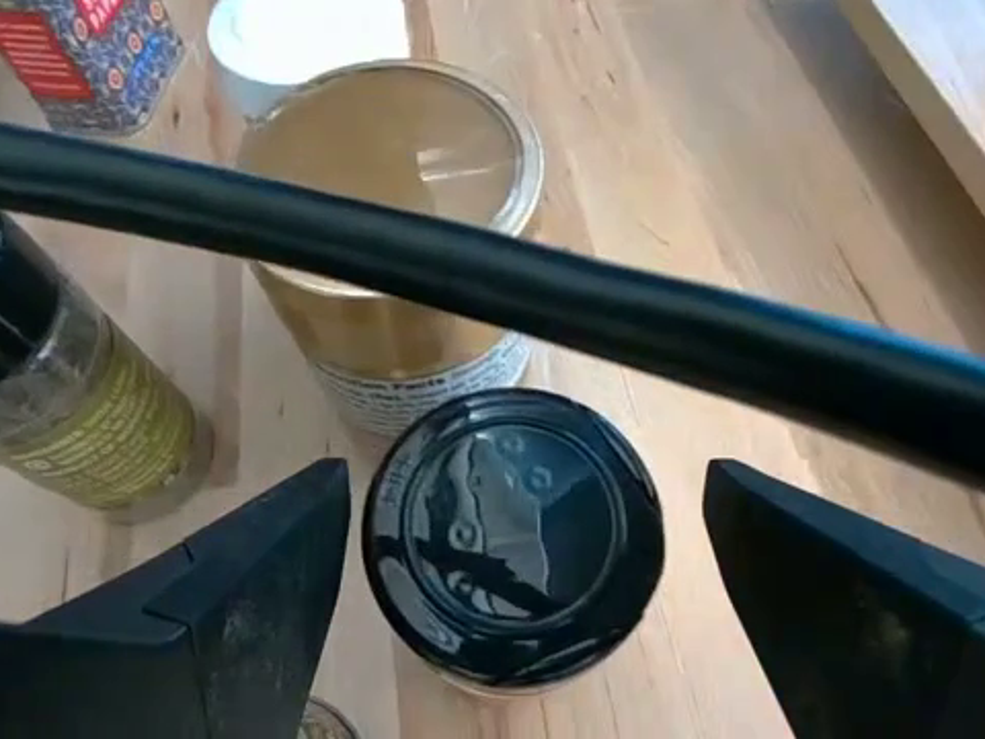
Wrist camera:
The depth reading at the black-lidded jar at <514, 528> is 9 centimetres.
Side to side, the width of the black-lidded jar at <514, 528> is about 4 centimetres.
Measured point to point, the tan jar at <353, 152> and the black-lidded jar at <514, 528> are 8 centimetres apart.
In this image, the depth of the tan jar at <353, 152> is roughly 12 centimetres.
